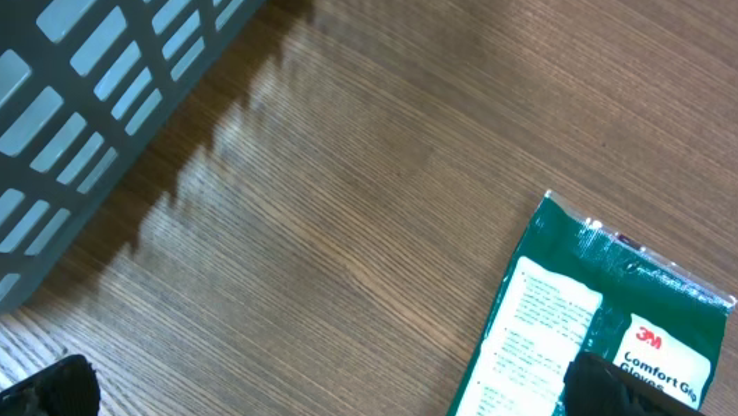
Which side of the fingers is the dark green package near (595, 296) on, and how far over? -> right: 0.154 m
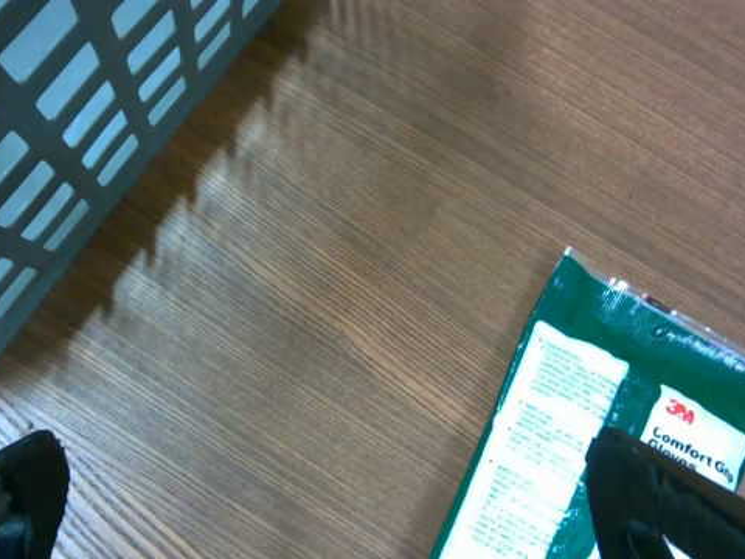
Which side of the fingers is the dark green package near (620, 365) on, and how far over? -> right: 0.154 m
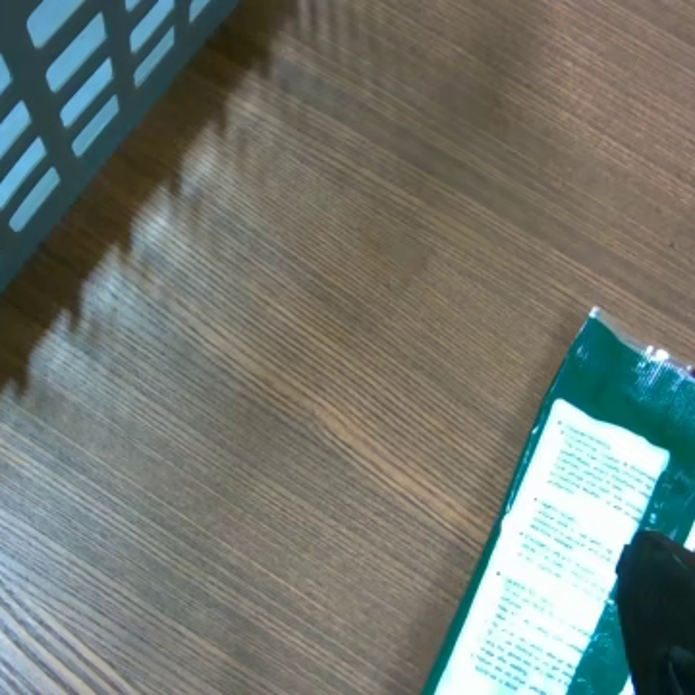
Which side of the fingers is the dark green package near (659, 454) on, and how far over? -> right: 0.154 m
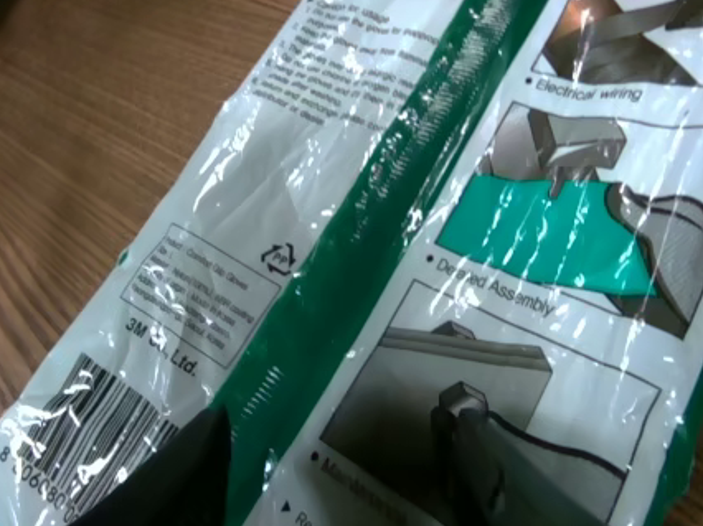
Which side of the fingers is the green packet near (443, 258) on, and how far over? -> right: 0.021 m
